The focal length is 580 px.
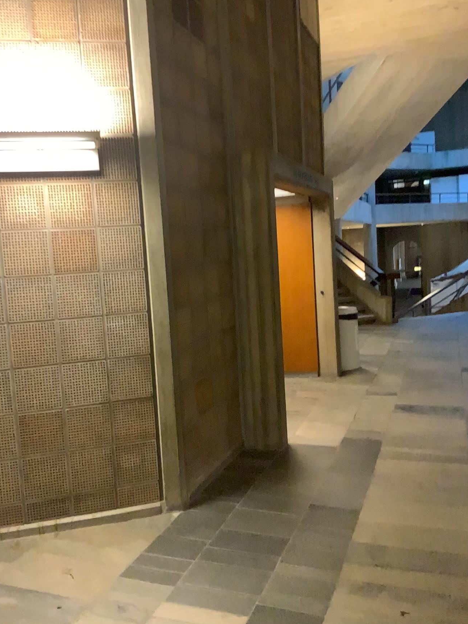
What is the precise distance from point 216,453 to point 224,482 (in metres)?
0.32

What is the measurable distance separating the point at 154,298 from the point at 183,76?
1.48m

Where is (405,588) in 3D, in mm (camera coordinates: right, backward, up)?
(751, -2588, -1209)

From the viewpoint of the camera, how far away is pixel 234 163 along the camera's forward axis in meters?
4.40

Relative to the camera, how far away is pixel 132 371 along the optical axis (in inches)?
132

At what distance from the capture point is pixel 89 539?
123 inches

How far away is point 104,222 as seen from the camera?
3.24 meters

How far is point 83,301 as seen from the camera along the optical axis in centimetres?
325

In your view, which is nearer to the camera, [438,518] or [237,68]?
[438,518]

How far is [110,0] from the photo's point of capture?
10.2 feet

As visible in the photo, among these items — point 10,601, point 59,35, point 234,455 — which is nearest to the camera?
point 10,601

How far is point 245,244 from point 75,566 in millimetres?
2426

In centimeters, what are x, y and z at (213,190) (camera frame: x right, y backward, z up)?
(-15, -413, 88)

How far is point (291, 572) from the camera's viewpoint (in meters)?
2.75

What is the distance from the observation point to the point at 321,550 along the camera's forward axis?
9.61ft

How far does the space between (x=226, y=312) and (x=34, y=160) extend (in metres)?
1.89

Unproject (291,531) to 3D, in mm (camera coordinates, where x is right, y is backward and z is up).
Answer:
(308, -3132, -1169)

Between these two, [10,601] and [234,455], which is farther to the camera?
[234,455]

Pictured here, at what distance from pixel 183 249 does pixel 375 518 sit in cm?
192

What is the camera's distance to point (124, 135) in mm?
3221

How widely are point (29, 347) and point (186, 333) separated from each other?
37.8 inches

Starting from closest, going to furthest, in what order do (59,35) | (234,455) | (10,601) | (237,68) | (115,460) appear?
(10,601) < (59,35) < (115,460) < (234,455) < (237,68)

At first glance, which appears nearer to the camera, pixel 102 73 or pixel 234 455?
pixel 102 73
